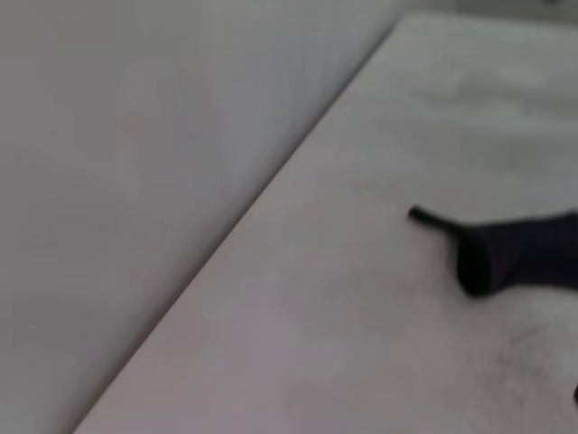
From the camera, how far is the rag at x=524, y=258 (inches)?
I'd say 17.7 in.
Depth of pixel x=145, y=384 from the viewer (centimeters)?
Roughly 41.5 cm.
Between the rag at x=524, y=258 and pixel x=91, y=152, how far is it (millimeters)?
About 339 mm apart.
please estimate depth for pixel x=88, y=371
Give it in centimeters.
Pixel x=88, y=371 sits about 41.4 cm away.
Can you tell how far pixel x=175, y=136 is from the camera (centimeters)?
Its depth is about 42.6 cm.
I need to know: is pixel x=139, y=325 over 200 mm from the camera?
Yes.
